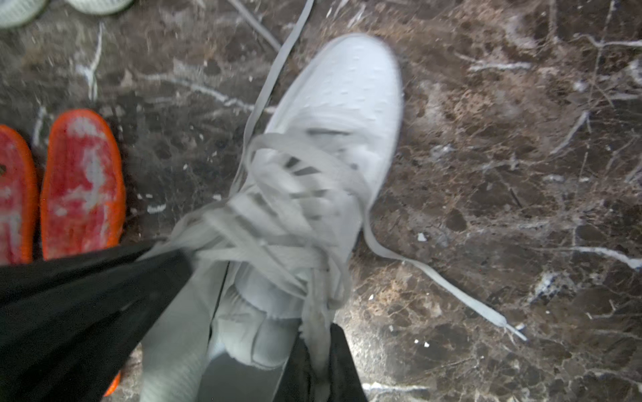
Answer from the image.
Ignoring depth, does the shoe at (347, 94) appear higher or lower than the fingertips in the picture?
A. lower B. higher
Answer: B.
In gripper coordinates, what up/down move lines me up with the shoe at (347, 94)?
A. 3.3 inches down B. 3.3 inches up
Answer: B.
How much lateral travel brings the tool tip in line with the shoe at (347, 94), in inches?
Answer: 0.7 inches right.
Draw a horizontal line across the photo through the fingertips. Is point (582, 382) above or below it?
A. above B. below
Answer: B.
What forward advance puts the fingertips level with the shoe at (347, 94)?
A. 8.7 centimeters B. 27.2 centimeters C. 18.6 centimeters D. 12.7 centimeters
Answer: A.
